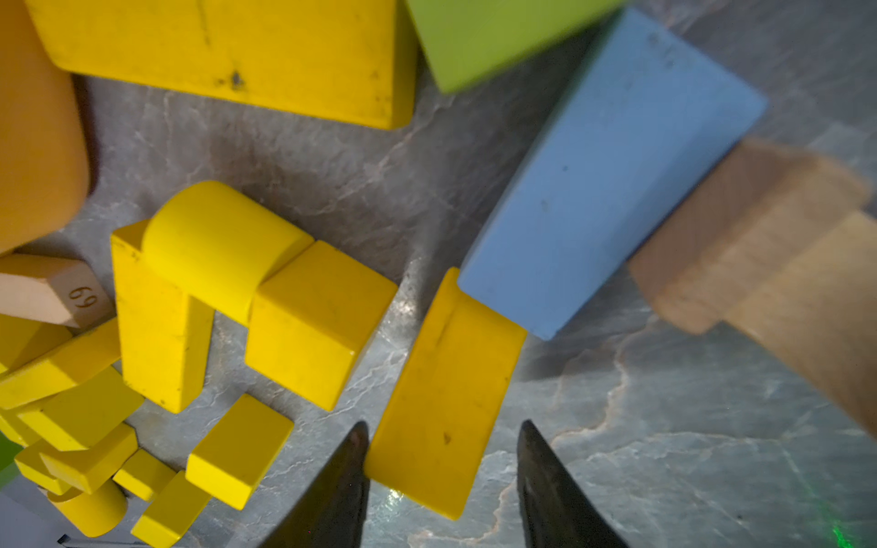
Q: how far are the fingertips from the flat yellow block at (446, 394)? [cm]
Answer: Estimated at 2.6 cm.
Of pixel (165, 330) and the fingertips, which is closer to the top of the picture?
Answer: Pixel (165, 330) is closer to the top edge than the fingertips.
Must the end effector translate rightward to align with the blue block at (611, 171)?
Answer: Yes
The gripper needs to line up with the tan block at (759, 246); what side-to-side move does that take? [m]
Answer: Maybe 0.048 m to the right.
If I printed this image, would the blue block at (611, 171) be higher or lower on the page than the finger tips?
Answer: In the image, the blue block at (611, 171) appears higher than the finger tips.
